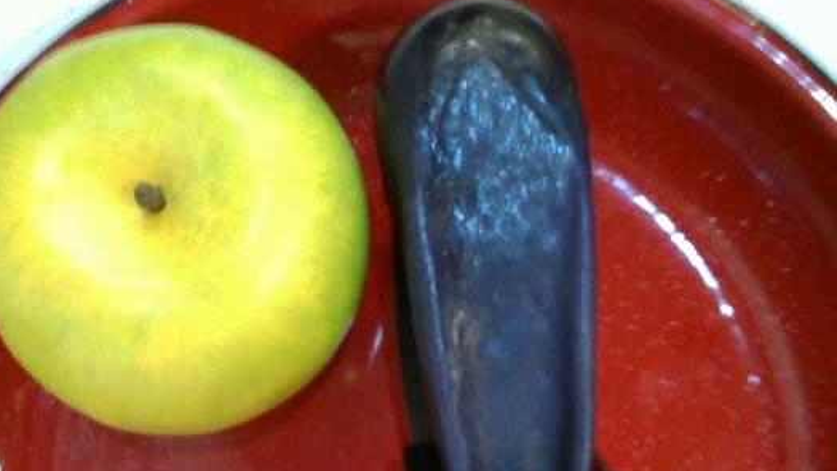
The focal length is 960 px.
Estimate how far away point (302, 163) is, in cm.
18.1
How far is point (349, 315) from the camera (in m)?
0.20
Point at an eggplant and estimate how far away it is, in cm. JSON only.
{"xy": [483, 136], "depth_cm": 15.4}
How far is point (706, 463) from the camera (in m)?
0.23
